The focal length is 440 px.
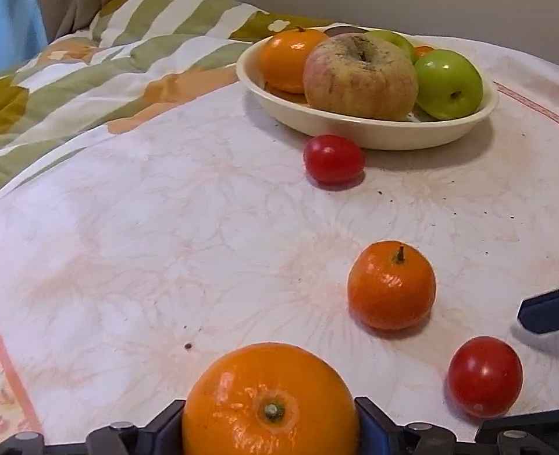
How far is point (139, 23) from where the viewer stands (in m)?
1.018

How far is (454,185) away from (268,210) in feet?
0.394

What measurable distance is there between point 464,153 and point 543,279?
11.6 cm

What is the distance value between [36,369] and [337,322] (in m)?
0.142

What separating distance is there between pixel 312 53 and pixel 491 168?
0.144 meters

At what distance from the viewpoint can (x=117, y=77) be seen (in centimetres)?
75.7

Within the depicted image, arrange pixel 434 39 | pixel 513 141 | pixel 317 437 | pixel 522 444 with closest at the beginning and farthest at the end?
pixel 522 444
pixel 317 437
pixel 513 141
pixel 434 39

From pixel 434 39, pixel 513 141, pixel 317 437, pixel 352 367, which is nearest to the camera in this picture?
pixel 317 437

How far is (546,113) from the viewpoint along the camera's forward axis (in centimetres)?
35.4

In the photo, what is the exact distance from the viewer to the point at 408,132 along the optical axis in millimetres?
249

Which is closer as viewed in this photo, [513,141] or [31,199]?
[31,199]

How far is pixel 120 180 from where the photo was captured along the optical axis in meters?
0.271

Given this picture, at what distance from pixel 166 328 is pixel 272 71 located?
215mm

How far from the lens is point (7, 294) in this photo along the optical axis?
204mm

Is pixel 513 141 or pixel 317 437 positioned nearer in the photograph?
pixel 317 437

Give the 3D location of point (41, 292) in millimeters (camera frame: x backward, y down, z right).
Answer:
(-205, 30, -127)

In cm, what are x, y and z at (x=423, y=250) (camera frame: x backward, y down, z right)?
(-22.0, 1.0, 7.6)

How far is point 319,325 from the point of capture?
18.7 centimetres

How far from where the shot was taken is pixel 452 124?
0.250 meters

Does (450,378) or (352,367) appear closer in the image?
(450,378)

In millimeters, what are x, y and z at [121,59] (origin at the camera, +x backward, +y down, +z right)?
(-799, -355, -312)

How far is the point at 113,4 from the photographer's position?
105.3cm

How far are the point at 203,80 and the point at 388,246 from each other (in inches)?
26.37
